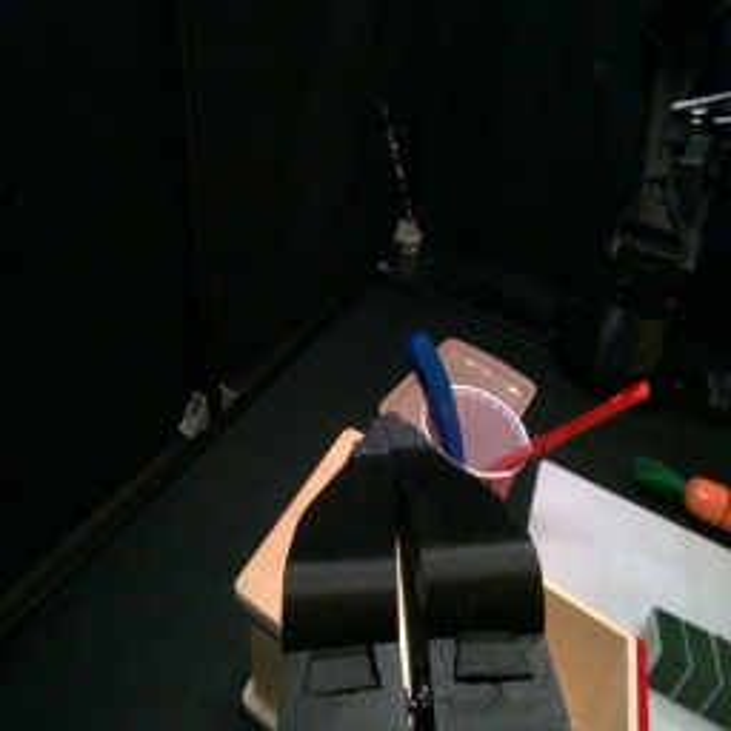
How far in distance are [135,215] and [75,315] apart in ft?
0.249

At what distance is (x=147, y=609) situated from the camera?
349 millimetres

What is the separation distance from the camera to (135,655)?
325 millimetres

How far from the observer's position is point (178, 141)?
1.234 feet

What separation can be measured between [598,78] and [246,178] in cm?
58.0

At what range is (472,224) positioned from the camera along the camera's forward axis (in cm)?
86.0

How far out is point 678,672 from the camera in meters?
0.338

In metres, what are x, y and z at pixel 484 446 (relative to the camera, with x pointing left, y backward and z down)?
(-0.116, -0.434, 0.054)

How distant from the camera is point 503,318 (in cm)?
74.3

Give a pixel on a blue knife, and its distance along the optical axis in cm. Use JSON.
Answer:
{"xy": [432, 392], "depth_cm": 38.8}

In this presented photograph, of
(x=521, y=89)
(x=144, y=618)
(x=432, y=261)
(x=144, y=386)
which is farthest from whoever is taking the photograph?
(x=432, y=261)

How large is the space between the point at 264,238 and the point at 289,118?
10.7cm

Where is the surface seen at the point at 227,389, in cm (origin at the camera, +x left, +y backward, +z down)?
(15.9, -50.5, 1.4)

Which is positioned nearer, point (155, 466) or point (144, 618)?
point (144, 618)

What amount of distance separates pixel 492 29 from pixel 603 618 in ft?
2.353

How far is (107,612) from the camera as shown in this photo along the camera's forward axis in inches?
13.52

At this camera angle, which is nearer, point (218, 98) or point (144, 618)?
point (144, 618)

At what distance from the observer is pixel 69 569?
13.96 inches
